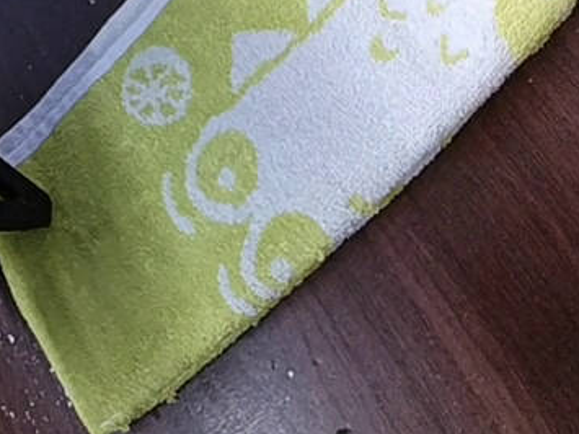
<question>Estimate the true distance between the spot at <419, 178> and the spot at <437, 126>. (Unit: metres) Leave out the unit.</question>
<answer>0.022</answer>
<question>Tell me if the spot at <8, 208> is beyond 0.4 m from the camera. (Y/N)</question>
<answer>N.</answer>
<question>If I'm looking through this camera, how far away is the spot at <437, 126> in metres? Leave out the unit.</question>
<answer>0.151</answer>
